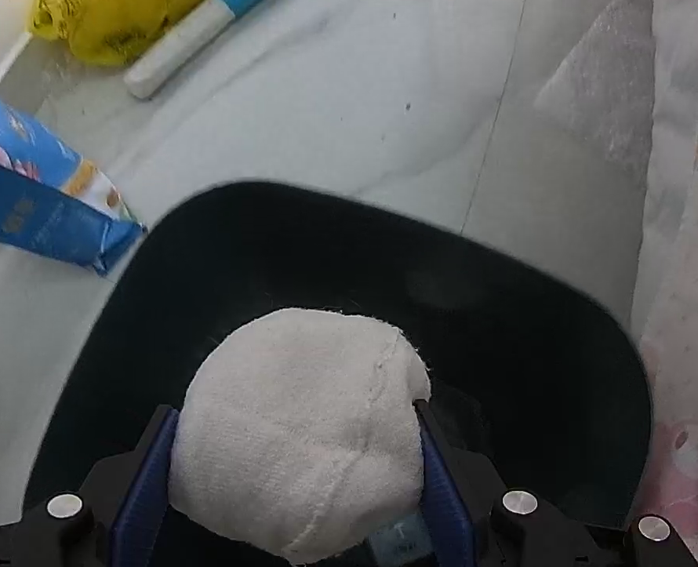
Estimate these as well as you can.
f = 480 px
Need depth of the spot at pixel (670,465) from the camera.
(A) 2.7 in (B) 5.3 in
(B)
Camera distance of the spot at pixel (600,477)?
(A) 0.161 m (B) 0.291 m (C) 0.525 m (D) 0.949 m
(A)
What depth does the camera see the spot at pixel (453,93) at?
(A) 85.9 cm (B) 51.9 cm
(B)
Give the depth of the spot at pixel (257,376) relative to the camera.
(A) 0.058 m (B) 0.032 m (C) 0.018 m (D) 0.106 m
(D)
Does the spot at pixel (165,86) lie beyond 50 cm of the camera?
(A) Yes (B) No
(A)
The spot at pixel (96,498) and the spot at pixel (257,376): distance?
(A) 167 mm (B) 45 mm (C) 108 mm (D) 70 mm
(B)
